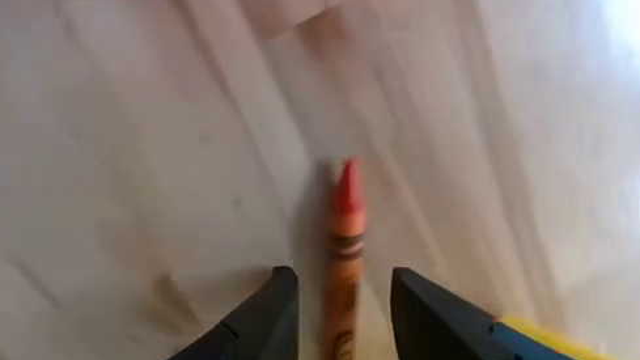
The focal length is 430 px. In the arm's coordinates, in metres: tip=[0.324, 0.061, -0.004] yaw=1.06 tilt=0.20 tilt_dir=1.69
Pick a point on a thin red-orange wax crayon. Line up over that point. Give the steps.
Thin red-orange wax crayon: at (339, 291)
Going straight down, the gripper lands at: (350, 281)
Error right in the image ≈ -0.002 m
Error up in the image ≈ -0.002 m
Image right, in the arm's axes = (cos(yaw), sin(yaw)) = (cos(1.06), sin(1.06)) = (0.489, 0.872)
Image up, in the arm's axes = (-sin(yaw), cos(yaw)) = (-0.872, 0.489)
Move = error right * image right + error up * image up = -0.002 * (0.489, 0.872) + (-0.002) * (-0.872, 0.489) = (0.001, -0.003) m
Goal = tip + move = (0.324, 0.061) + (0.001, -0.003) = (0.325, 0.058) m
Length of the move = sqrt(0.001^2 + (-0.003)^2) = 0.003 m
Lined up before moving (within 0.02 m)? 0.003 < 0.02, so yes
